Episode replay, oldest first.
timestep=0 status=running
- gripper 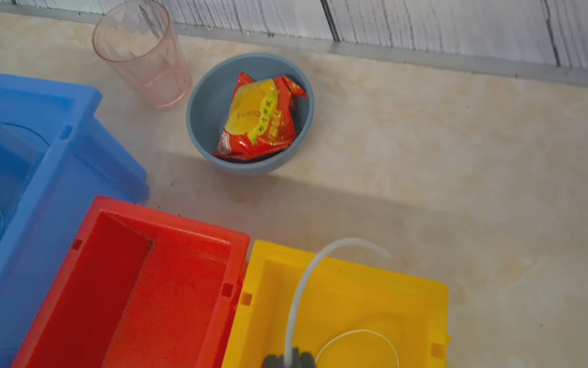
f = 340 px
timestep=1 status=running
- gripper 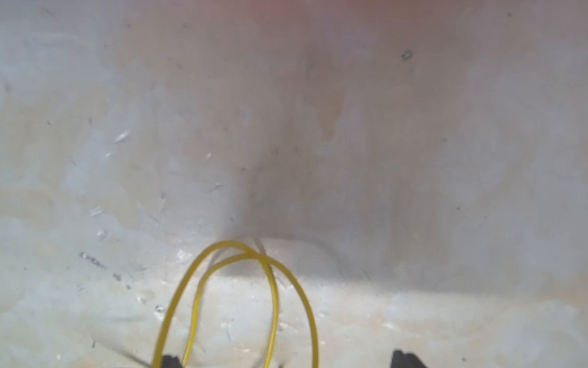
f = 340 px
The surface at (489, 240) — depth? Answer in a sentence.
The camera is 11.0 cm from the surface at (489, 240).
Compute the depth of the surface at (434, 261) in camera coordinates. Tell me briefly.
Around 11.3 cm.
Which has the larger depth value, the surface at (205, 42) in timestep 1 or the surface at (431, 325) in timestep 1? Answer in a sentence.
The surface at (431, 325) in timestep 1 is more distant.
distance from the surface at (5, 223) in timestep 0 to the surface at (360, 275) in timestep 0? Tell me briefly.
About 33.9 cm apart.
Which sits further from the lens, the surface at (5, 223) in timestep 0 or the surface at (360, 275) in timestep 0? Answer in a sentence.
The more distant is the surface at (5, 223) in timestep 0.
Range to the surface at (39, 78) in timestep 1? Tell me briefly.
Around 10.1 cm.
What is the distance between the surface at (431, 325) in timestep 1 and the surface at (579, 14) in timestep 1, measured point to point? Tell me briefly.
Roughly 9.7 cm.
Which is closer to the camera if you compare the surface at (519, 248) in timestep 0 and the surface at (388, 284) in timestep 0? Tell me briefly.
Going with the surface at (388, 284) in timestep 0.
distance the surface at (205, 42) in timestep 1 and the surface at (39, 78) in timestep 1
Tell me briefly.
Somewhere around 5.3 cm.
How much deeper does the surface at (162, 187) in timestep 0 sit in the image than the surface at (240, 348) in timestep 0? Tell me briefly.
Roughly 12.7 cm farther from the camera.
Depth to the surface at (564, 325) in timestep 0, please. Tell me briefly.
Somewhere near 25.9 cm.
